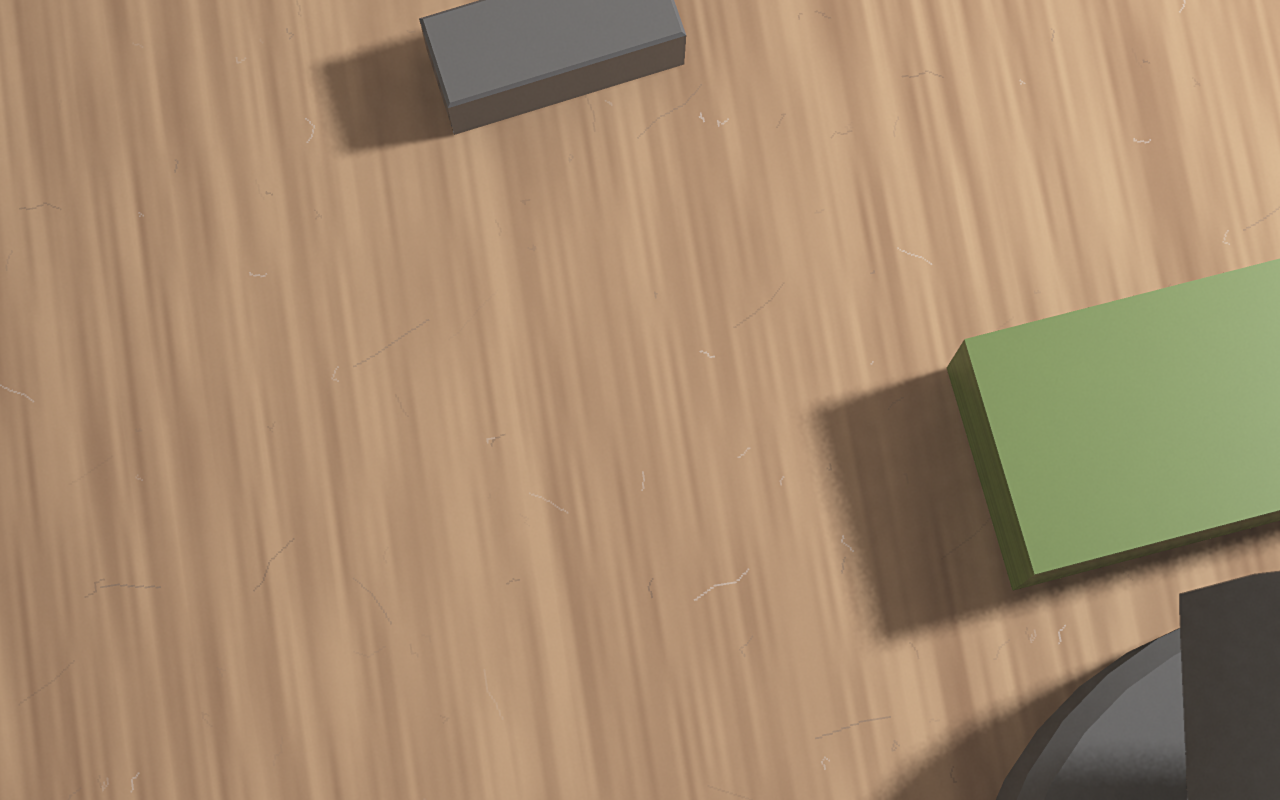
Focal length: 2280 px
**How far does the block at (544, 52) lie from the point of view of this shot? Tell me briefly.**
Roughly 0.464m from the viewpoint.

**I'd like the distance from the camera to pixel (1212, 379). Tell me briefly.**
Looks like 0.443m.

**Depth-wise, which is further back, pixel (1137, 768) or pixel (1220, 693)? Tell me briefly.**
Looks like pixel (1137, 768).

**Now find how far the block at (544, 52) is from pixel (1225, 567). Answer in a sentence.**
My estimate is 0.173m.

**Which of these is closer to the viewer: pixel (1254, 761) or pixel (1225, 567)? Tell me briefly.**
Should be pixel (1254, 761).

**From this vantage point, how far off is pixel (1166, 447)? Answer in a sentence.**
It's about 0.441m away.

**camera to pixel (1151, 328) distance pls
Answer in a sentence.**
The camera is 0.445m from pixel (1151, 328).

